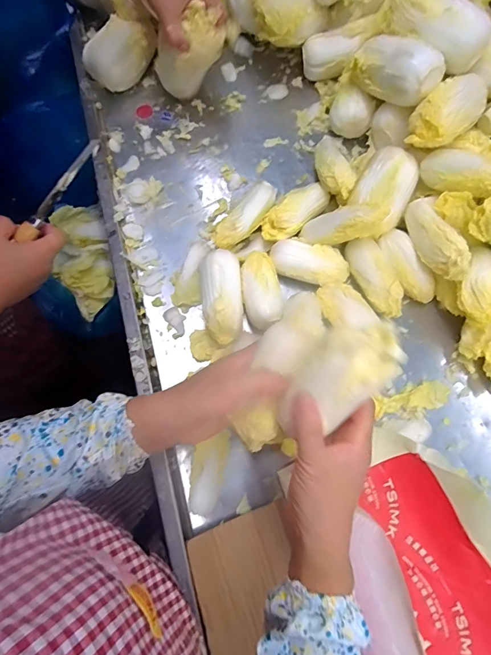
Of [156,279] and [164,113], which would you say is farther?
[164,113]

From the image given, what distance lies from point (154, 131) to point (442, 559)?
0.73 meters

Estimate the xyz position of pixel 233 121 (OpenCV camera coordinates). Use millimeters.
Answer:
(-21, -354, 650)

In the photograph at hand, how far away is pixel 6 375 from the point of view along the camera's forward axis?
0.51m

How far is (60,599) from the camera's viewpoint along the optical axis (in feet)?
0.68

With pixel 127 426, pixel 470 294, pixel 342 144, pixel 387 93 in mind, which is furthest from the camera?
pixel 342 144

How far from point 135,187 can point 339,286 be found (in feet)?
1.17

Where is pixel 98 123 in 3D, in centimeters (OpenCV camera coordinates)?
(-24.6, -34.1, 63.4)

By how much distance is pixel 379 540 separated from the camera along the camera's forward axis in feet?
1.31

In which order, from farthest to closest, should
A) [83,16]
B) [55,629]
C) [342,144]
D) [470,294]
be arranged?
[83,16] > [342,144] > [470,294] > [55,629]

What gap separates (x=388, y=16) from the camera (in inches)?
20.76

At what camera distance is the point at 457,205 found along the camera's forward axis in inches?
19.22

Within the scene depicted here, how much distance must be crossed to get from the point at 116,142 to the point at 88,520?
575 millimetres

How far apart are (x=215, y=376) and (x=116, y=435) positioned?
0.317ft

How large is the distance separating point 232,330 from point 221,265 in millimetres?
86

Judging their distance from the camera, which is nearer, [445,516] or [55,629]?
[55,629]

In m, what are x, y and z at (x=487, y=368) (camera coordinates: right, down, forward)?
(0.312, 0.052, 0.488)

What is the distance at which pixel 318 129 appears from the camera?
0.64 m

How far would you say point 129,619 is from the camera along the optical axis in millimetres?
233

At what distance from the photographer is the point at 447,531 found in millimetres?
421

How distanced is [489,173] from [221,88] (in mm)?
459

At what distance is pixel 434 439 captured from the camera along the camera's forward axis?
482 millimetres

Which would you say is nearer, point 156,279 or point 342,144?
point 156,279
